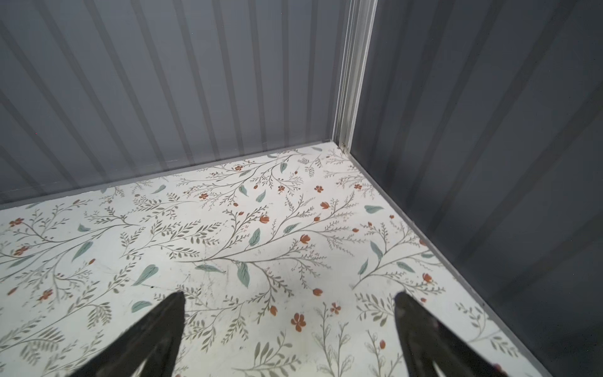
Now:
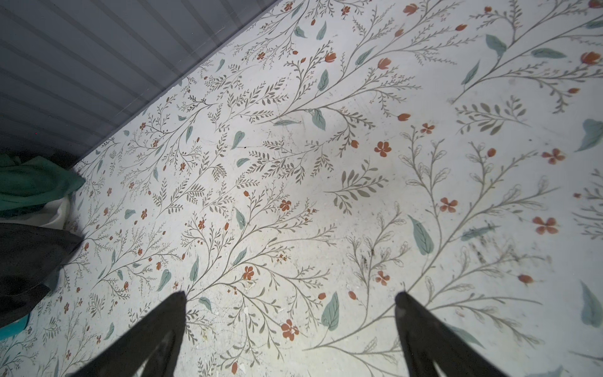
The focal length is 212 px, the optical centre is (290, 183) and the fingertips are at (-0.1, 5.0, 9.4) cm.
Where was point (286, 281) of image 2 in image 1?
out of view
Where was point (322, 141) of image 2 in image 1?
[242, 300]
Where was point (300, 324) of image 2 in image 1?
out of view
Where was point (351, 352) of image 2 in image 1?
out of view
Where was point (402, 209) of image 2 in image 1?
out of view
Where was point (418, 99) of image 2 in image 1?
[329, 277]
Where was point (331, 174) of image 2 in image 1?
[244, 344]
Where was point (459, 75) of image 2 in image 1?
[356, 266]
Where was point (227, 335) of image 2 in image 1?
out of view
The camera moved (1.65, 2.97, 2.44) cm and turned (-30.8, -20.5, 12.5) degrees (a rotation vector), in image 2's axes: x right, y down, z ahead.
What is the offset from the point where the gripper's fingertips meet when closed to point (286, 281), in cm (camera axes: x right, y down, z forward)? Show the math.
In image 1: out of view, so can't triangulate
Depth by eye ≈ 23.9 cm
Right of the camera ≈ -0.5 cm
Down from the camera ≈ 10.3 cm
From the fingertips = (right, down, depth) − fingertips = (-0.5, 10.3, 23.9) − (-0.1, 5.0, 9.4) = (-0.4, 5.3, 14.5) cm
Is that point where the fingertips would close? no
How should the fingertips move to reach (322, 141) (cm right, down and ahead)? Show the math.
In image 1: (242, 300)
Lens distortion: small, but non-square pixels can throw off triangulation
Depth by eye ≈ 26.7 cm
Right of the camera ≈ 4.0 cm
Down from the camera ≈ -5.0 cm
From the fingertips = (right, down, depth) − fingertips = (4.0, -5.0, 26.7) − (-0.1, 5.0, 9.4) = (4.1, -10.0, 17.3) cm
Is that point where the fingertips would close? no
